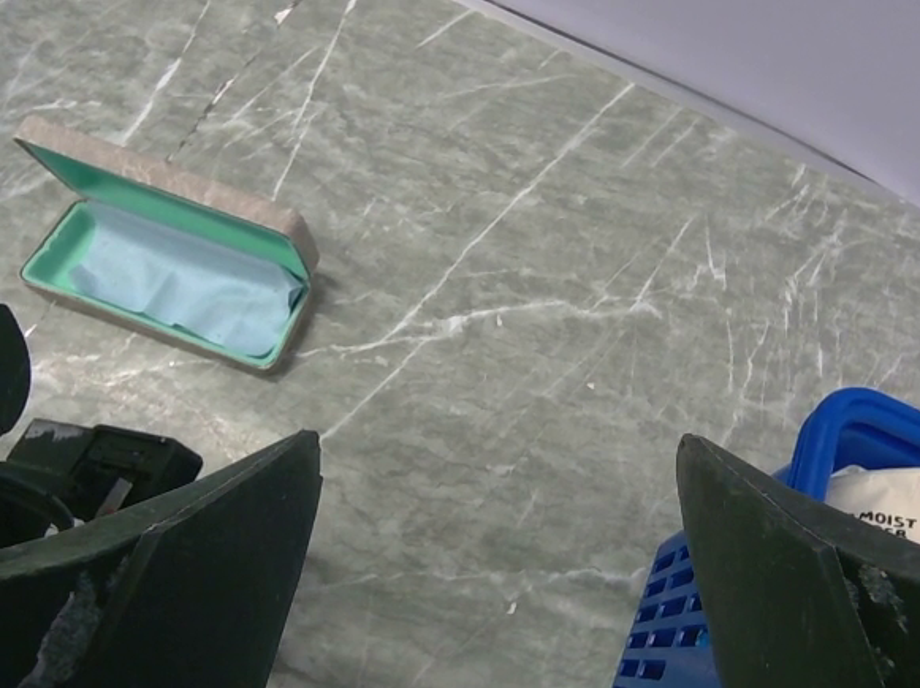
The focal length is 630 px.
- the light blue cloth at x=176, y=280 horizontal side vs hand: Left.
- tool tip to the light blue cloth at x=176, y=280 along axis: 21.5 cm.
